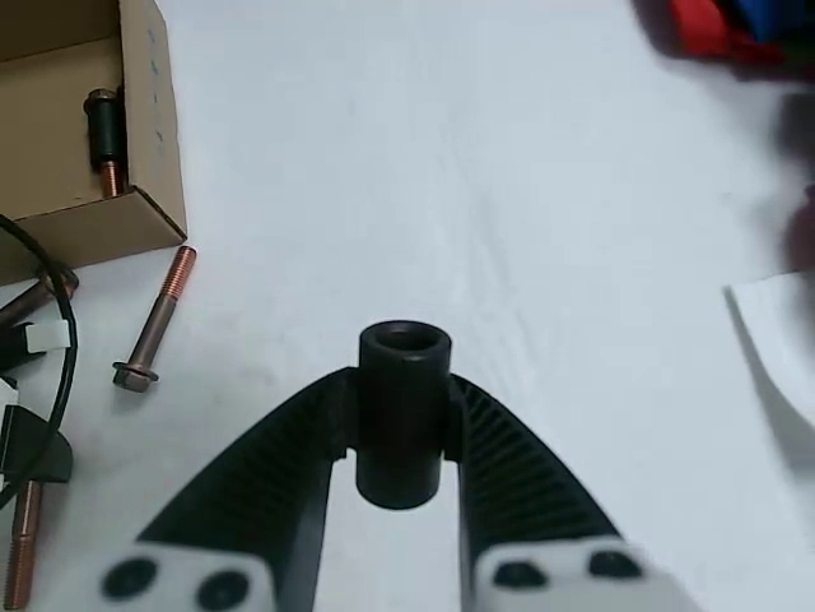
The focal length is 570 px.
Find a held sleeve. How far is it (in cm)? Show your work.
Position in the image: (403, 434)
Endpoints: (397, 509), (408, 321)
Size in pixels = √((408 − 397)² + (509 − 321)²) = 188 px
Physical size ≈ 4.4 cm
Depth = focal length × physical size / size in pixels = 570 × 4.4 / 188 = 13.3 cm
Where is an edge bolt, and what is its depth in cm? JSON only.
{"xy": [21, 547], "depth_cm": 24.8}
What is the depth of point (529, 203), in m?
0.29
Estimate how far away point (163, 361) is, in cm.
27.7
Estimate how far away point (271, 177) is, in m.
0.31
